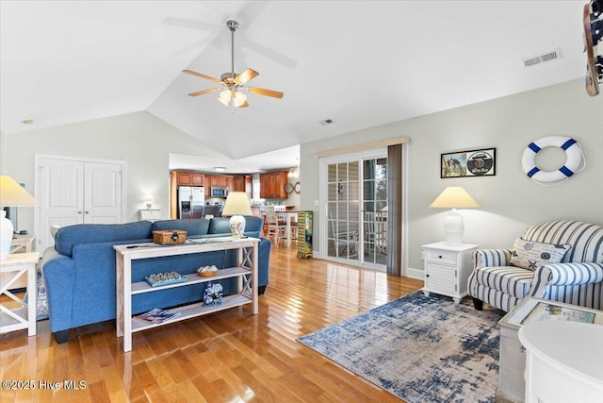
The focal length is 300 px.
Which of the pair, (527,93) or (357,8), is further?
(527,93)

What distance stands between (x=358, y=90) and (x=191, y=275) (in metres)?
3.13

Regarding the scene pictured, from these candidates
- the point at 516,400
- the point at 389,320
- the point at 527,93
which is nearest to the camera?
the point at 516,400

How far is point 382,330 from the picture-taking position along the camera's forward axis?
2.57 metres

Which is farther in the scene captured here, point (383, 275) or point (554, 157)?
point (383, 275)

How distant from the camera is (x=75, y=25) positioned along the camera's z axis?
2.49m

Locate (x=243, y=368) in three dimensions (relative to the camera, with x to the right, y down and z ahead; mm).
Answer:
(-392, 1129, 2016)

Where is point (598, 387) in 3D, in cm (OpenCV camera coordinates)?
(62, 39, 62)

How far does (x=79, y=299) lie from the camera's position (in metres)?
2.40

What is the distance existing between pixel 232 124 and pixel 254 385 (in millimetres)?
5150

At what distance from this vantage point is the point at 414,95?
3.92 m

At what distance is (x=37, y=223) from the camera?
17.3 feet

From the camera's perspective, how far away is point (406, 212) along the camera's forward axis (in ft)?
14.7

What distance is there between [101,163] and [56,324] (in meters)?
4.56

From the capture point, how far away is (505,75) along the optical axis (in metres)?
3.21

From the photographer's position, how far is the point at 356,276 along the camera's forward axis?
14.8 feet

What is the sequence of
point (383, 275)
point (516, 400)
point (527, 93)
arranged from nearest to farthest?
1. point (516, 400)
2. point (527, 93)
3. point (383, 275)

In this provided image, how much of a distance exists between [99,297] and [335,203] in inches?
155

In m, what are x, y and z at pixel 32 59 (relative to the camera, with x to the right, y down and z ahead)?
(-2.58, -1.36, 2.86)

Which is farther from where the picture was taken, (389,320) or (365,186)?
(365,186)

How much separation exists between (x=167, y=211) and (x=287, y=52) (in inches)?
185

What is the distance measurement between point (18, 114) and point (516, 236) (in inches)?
269

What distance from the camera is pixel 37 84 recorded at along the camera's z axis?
3424 millimetres
